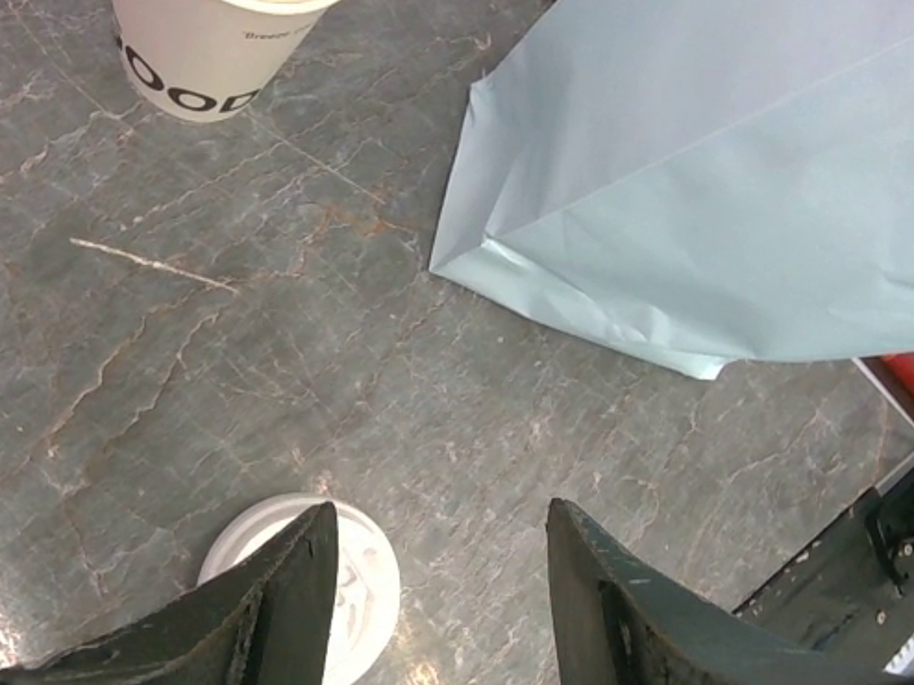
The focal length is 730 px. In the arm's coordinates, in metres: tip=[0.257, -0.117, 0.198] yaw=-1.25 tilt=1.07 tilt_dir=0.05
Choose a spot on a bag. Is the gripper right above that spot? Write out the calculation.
Bag: at (716, 173)
Spot straight below the gripper: (253, 518)
Gap right in the image ≈ 0.109 m
Gap up in the image ≈ 0.108 m
Image right, in the arm's axes = (cos(yaw), sin(yaw)) = (cos(-1.25), sin(-1.25)) = (0.315, -0.949)
Image up, in the arm's axes = (-sin(yaw), cos(yaw)) = (0.949, 0.315)
Move = gap right × image right + gap up × image up = 0.109 × (0.315, -0.949) + 0.108 × (0.949, 0.315) = (0.137, -0.069) m
Goal = tip + move = (0.257, -0.117) + (0.137, -0.069) = (0.394, -0.186) m
Length of the move = √(0.137² + (-0.069)²) = 0.153 m
Lined up (within 0.02 m)? 0.153 ≥ 0.02, so no
